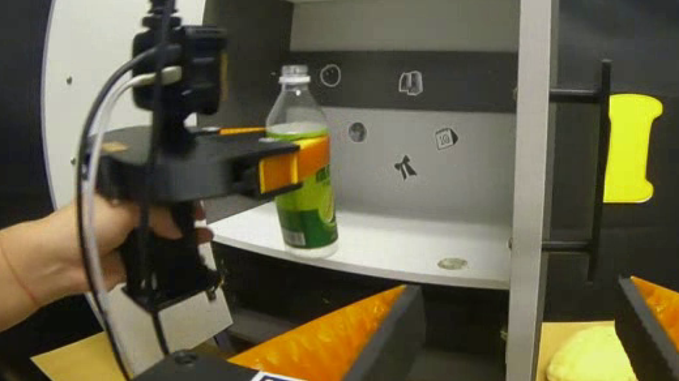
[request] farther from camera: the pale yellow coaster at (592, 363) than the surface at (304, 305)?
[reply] no
